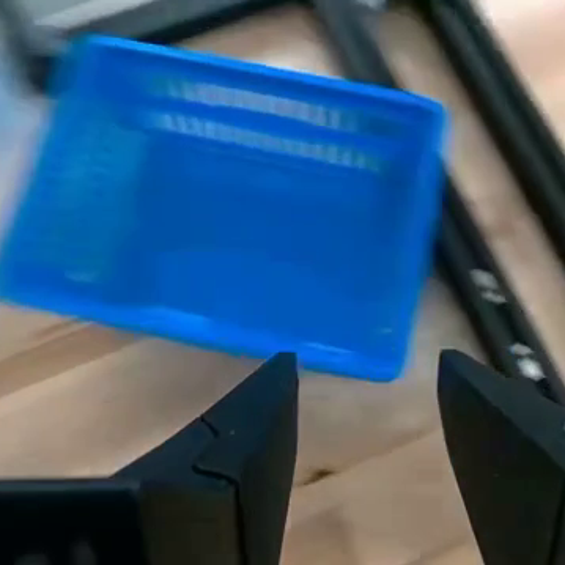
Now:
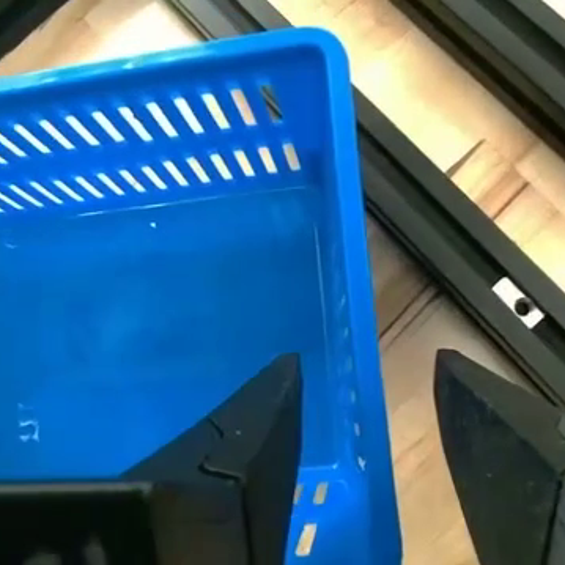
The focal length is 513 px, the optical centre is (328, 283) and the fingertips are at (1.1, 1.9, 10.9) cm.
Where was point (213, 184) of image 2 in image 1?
[323, 162]
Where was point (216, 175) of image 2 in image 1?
[329, 157]
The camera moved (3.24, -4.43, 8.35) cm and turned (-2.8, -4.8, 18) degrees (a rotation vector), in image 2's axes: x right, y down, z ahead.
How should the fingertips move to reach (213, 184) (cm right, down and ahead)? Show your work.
Same point in image 1: (323, 162)
Lens distortion: small
Without the rotation = (323, 162) rotated by (2.8, 4.8, -18) degrees = (324, 137)
Disparity in x = 324 − 213 = 111 px
Pixels from centre = 324 − 328 = -4 px
Depth = (focal length × move right − pixels from centre × move ahead) ÷ disparity = (513 × 3.24 − (-4) × 8.35) ÷ 111 = (1662.12 − (-33.4)) ÷ 111 = 1695.52 ÷ 111 = 15.3 cm
Right of the camera = (x − centre x) × depth ÷ focal length = (213 − 328) × 15.3 ÷ 513 = -3.4 cm
Down from the camera = (y − centre y) × depth ÷ focal length = (184 − 283) × 15.3 ÷ 513 = -3.0 cm
From the fingertips = (right, down, depth) − fingertips = (-3.4, -3.0, 15.3) − (1.1, 1.9, 10.9) = (-4.5, -4.9, 4.4) cm
Between the fingers? no
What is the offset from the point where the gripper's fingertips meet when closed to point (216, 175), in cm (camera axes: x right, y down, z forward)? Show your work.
Same point in image 1: (329, 157)
Lens distortion: small
Without the rotation = (329, 157) rotated by (2.8, 4.8, -18) degrees = (328, 130)
Disparity in x = 328 − 216 = 112 px
Pixels from centre = 328 − 328 = 0 px
Depth = (focal length × move right − pixels from centre × move ahead) ÷ disparity = (513 × 3.24 − 0 × 8.35) ÷ 112 = (1662.12 − 0) ÷ 112 = 1662.12 ÷ 112 = 14.8 cm
Right of the camera = (x − centre x) × depth ÷ focal length = (216 − 328) × 14.8 ÷ 513 = -3.2 cm
Down from the camera = (y − centre y) × depth ÷ focal length = (175 − 283) × 14.8 ÷ 513 = -3.1 cm
From the fingertips = (right, down, depth) − fingertips = (-3.2, -3.1, 14.8) − (1.1, 1.9, 10.9) = (-4.3, -5.0, 3.9) cm
Between the fingers? no
